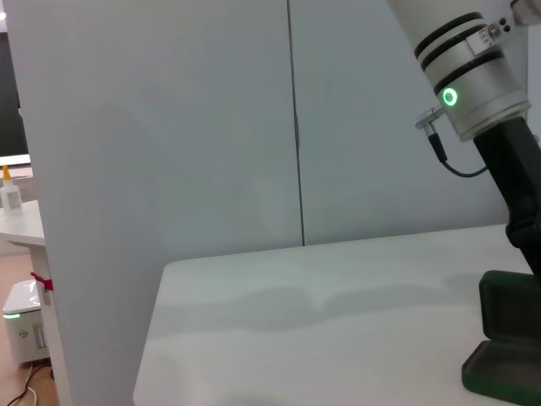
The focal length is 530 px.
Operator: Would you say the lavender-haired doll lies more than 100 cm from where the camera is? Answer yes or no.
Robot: Lavender-haired doll not visible.
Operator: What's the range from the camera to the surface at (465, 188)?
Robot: ~92.5 cm.
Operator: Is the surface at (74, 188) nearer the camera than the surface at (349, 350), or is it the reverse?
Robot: The surface at (349, 350).
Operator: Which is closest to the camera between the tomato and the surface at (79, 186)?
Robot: No tomato in view.
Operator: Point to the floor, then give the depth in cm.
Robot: (1, 354), 203.2 cm
